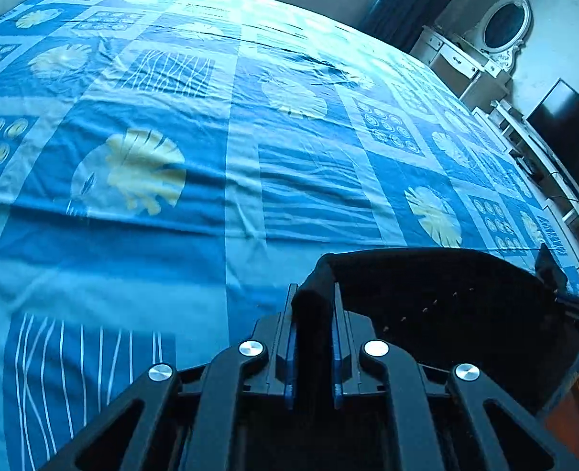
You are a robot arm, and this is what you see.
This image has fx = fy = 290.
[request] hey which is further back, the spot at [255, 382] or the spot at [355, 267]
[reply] the spot at [355, 267]
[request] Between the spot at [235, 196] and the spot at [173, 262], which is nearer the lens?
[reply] the spot at [173, 262]
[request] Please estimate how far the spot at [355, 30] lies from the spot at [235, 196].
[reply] approximately 1.408 meters
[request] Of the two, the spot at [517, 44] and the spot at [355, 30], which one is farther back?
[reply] the spot at [517, 44]
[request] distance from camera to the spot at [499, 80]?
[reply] approximately 1.825 meters
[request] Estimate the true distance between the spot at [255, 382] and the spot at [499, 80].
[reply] approximately 2.891 meters
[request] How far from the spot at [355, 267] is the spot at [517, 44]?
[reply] approximately 3.031 meters
